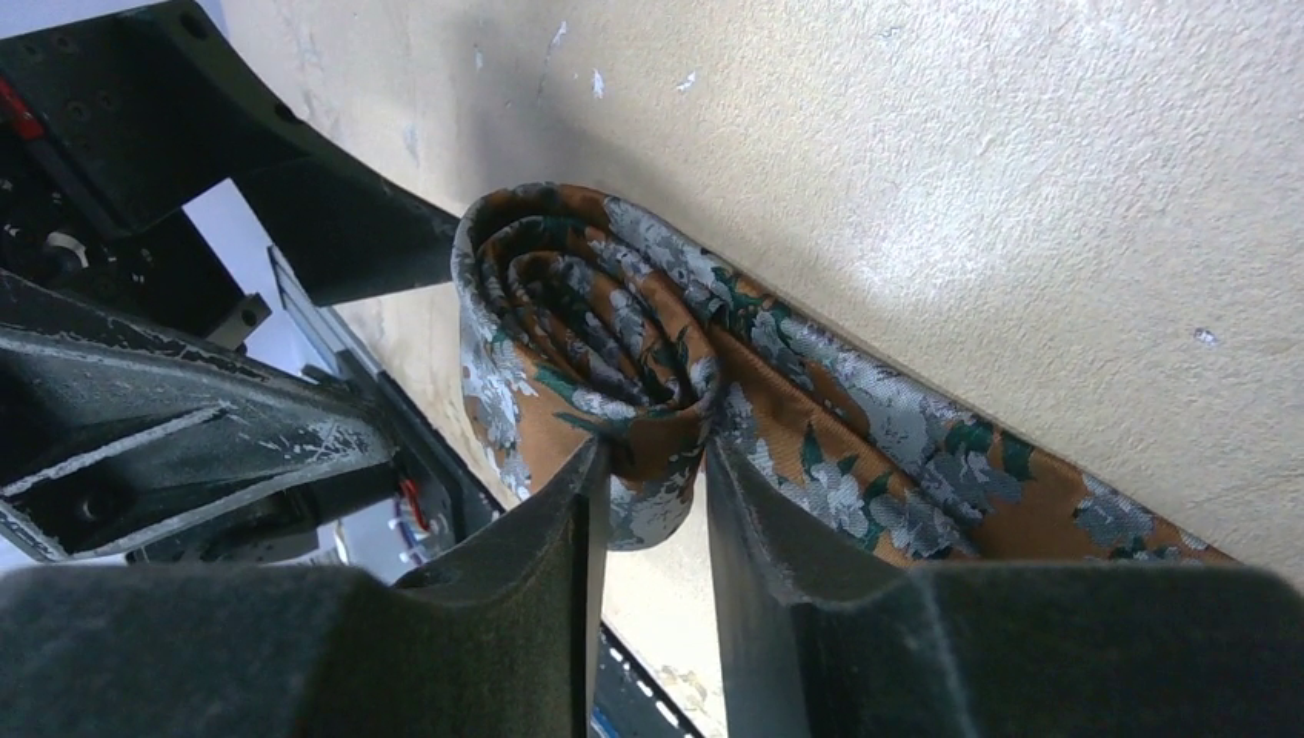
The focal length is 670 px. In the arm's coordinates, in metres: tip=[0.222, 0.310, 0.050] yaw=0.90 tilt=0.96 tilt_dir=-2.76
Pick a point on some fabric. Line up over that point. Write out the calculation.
Fabric: at (631, 346)
Going straight down, the gripper lands at: (657, 448)
Offset right in the picture: about -0.029 m
Offset up in the picture: about 0.012 m
Picture right, in the arm's axes = (cos(yaw), sin(yaw)) = (cos(0.90), sin(0.90)) = (0.622, 0.783)
Picture up, in the arm's axes = (-sin(yaw), cos(yaw)) = (-0.783, 0.622)
Move = offset right * picture right + offset up * picture up = -0.029 * (0.622, 0.783) + 0.012 * (-0.783, 0.622) = (-0.027, -0.015) m
Target = tip + move = (0.222, 0.310) + (-0.027, -0.015) = (0.195, 0.295) m
Length of the move = sqrt((-0.027)^2 + (-0.015)^2) = 0.031 m
Lined up before moving (within 0.02 m)? 0.031 >= 0.02, so no
